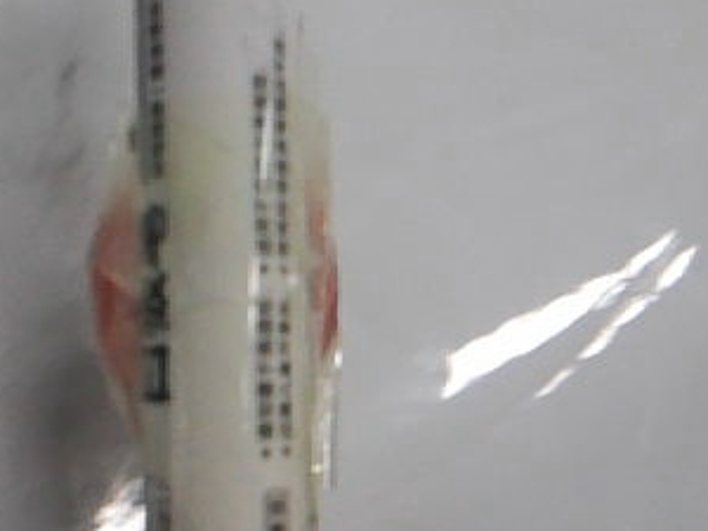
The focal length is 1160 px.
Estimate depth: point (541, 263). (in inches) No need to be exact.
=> 7
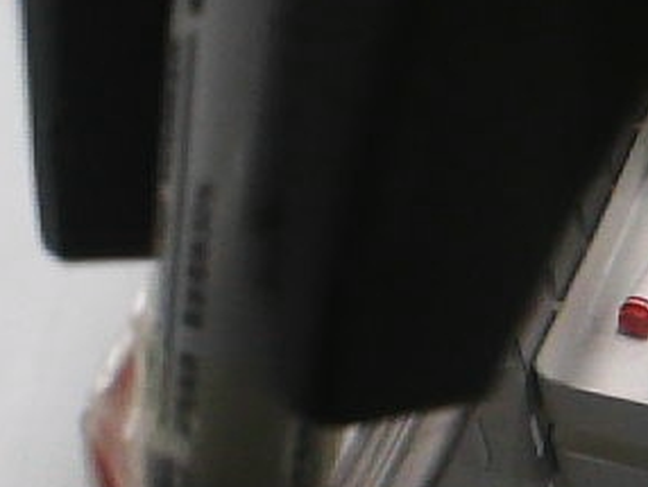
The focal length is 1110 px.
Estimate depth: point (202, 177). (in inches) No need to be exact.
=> 3
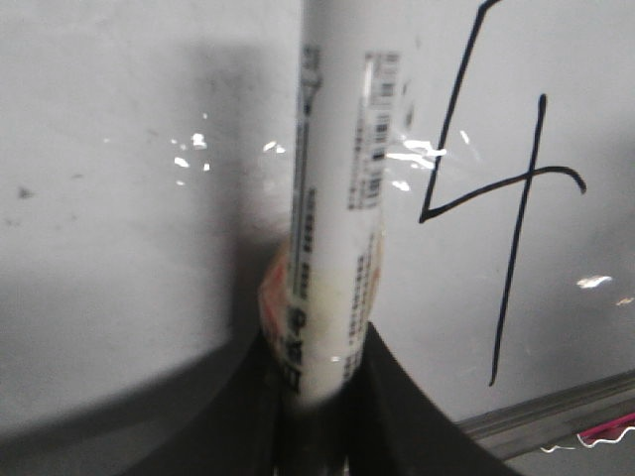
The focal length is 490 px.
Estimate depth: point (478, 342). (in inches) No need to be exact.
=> 6
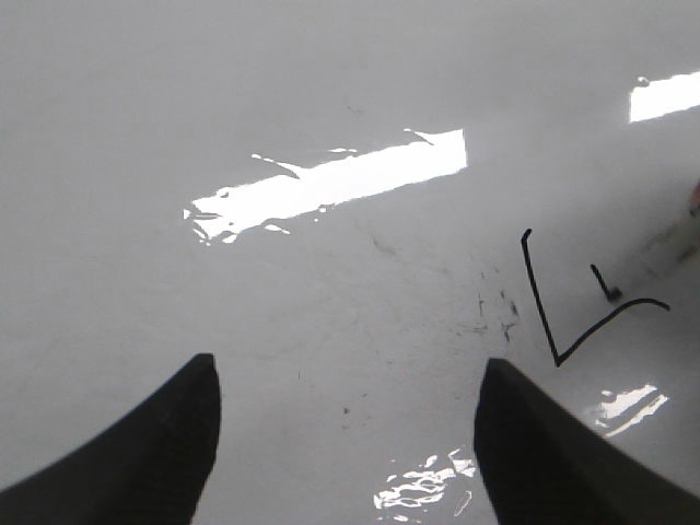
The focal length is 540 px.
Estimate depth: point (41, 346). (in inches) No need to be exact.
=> 8
